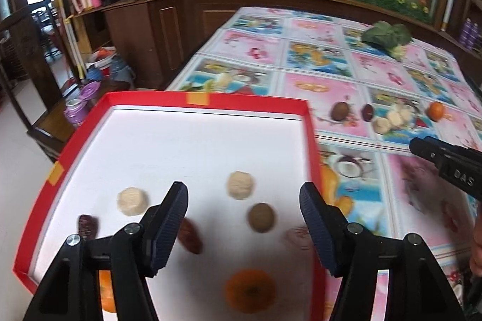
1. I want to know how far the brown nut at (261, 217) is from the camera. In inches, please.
6 inches.
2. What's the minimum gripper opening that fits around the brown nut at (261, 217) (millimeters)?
21 millimeters.
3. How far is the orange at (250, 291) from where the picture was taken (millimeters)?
104 millimeters.
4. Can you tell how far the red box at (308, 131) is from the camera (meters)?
0.21 meters.
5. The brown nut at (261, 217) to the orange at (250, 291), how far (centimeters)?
6 centimeters.
